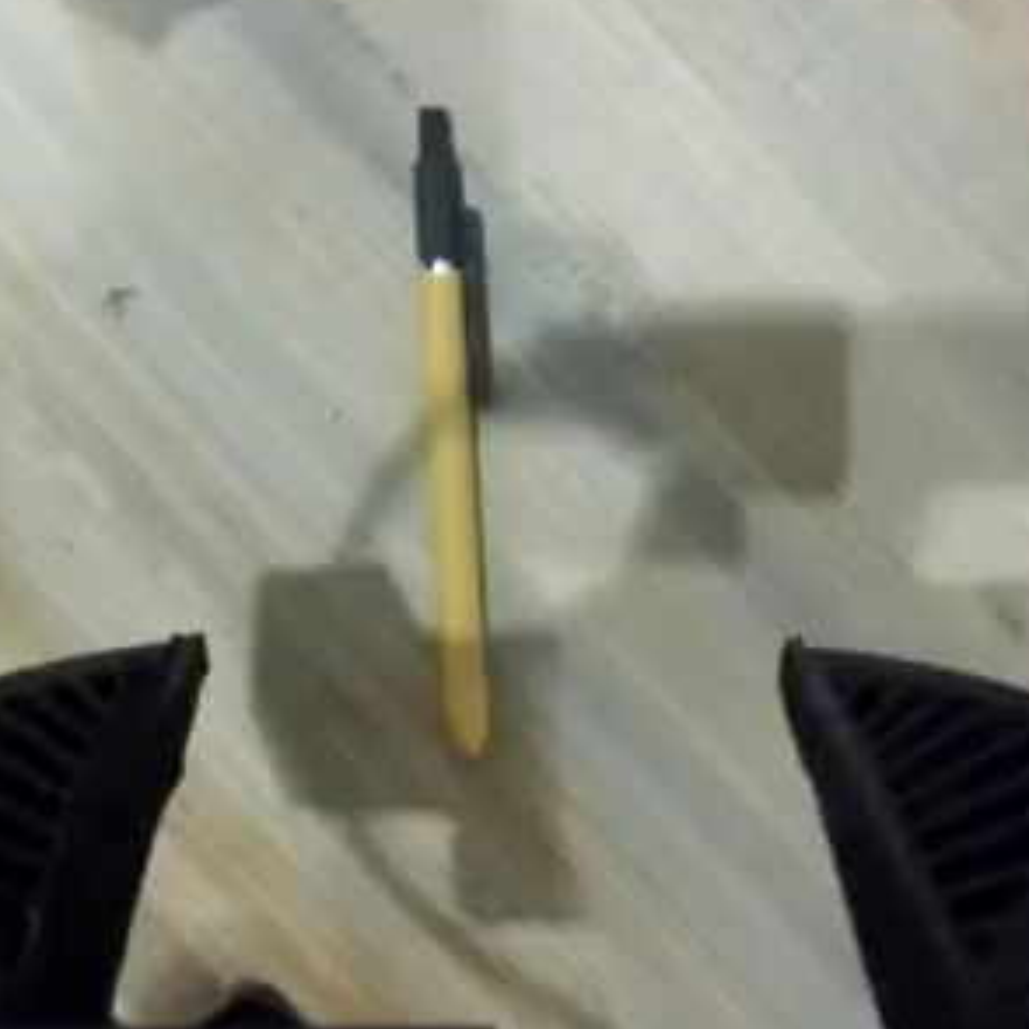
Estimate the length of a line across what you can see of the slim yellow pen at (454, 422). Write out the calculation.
Actual span ~ 14.8 cm
Edges: (442, 113), (468, 756)
Apparent span = sqrt((468 - 442)**2 + (756 - 113)**2) = 644 px
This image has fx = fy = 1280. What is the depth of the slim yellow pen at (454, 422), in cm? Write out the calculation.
Distance = focal length * actual span / apparent span = 1280 * 14.8 / 644 = 29.4 cm
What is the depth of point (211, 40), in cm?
29.3
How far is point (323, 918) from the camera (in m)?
0.33
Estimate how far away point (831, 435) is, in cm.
28.4
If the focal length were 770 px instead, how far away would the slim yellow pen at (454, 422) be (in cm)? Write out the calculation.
Distance = focal length * actual span / apparent span = 770 * 14.8 / 644 = 17.7 cm
